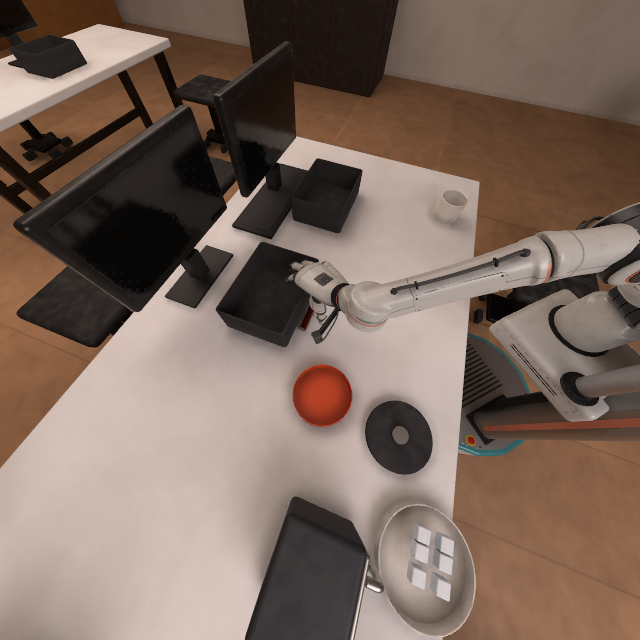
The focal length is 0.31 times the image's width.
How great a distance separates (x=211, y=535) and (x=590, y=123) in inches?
223.75

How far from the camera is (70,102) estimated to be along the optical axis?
2.836 metres

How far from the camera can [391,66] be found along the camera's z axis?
3.506 m

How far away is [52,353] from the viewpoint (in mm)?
1444

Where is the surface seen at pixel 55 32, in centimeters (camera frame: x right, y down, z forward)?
(-393.0, -427.2, 342.3)

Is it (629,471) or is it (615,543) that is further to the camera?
(629,471)

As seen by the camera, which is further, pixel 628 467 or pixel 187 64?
pixel 187 64

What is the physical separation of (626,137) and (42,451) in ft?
19.485

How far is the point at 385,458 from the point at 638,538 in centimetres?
168.2

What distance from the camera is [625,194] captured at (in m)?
2.437

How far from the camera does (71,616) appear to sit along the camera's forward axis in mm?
469

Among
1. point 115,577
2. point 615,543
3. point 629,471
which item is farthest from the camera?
point 629,471

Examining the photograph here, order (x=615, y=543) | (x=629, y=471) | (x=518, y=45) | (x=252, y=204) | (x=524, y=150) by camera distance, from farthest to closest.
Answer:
(x=518, y=45) > (x=524, y=150) > (x=629, y=471) > (x=615, y=543) > (x=252, y=204)

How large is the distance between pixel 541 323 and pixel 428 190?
0.800 metres

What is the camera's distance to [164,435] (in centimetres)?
62.0

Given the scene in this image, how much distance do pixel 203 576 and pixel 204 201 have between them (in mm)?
965

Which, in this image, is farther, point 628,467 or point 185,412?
point 628,467

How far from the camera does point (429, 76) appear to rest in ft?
11.337

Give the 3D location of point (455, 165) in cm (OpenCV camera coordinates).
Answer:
(150.2, -171.3, 255.4)

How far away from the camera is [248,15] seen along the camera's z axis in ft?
9.686

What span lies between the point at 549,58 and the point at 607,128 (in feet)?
3.972

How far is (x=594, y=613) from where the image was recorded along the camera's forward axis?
1022 millimetres

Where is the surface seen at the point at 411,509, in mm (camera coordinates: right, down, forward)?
(225, 466, 566)
